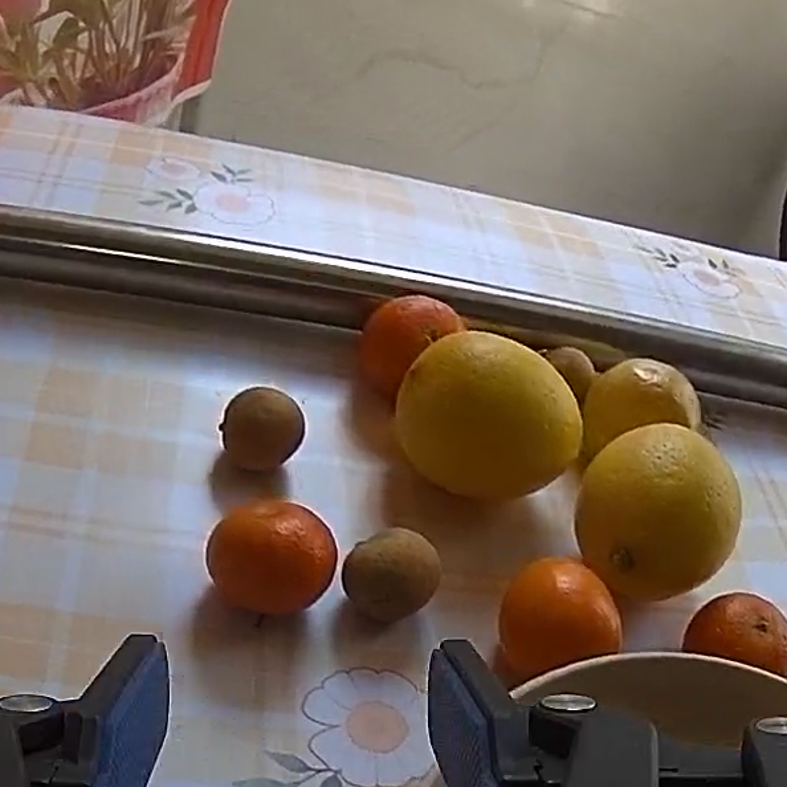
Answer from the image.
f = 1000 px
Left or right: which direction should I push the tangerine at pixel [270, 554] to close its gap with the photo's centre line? right
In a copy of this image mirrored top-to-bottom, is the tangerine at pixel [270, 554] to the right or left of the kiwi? left
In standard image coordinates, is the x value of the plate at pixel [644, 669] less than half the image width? no
